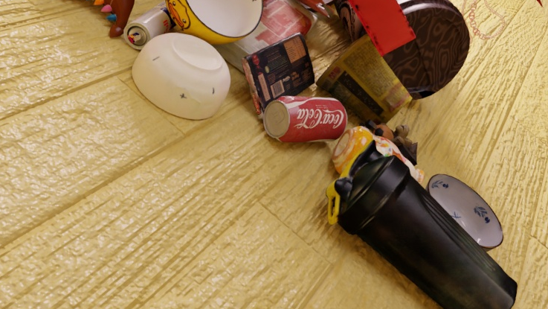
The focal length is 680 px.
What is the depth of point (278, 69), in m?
0.85
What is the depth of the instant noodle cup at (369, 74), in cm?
93.0
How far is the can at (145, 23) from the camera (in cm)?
79.8
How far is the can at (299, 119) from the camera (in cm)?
80.6
